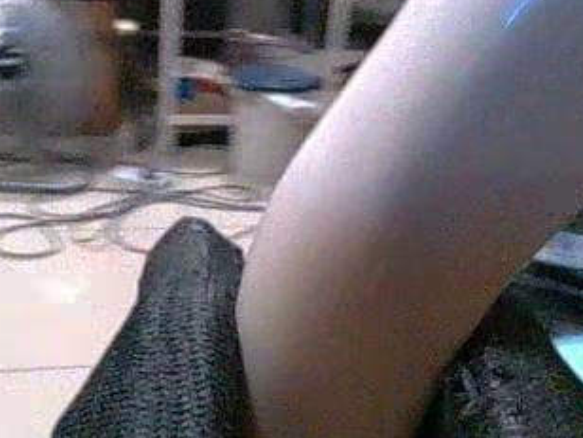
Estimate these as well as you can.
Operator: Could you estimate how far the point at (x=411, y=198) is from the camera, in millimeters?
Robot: 64 millimeters.
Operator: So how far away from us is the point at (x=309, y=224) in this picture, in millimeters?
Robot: 68 millimeters.
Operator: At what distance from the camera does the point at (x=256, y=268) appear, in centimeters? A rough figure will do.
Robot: 7 centimeters.
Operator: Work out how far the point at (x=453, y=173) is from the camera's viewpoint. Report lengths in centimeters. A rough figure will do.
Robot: 6 centimeters.
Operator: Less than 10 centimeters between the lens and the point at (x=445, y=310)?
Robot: Yes.
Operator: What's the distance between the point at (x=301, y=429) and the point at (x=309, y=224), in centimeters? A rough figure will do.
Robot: 2 centimeters.
